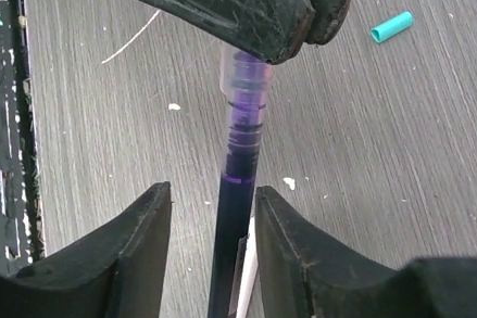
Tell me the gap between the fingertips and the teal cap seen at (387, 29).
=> approx. 24.3 centimetres
